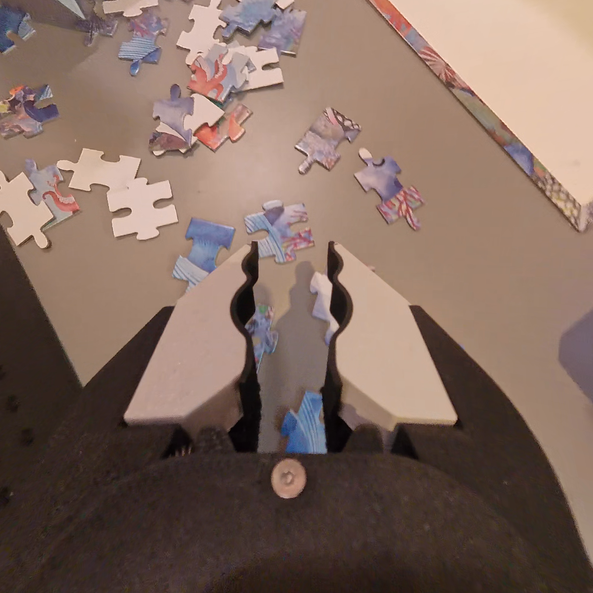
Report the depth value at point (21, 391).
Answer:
It's roughly 0.182 meters from the lens.
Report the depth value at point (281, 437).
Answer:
It's roughly 0.199 meters from the lens.
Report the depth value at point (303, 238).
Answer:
It's roughly 0.215 meters from the lens.
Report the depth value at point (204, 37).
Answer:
It's roughly 0.237 meters from the lens.
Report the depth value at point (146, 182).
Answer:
It's roughly 0.218 meters from the lens.
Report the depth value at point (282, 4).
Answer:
It's roughly 0.240 meters from the lens.
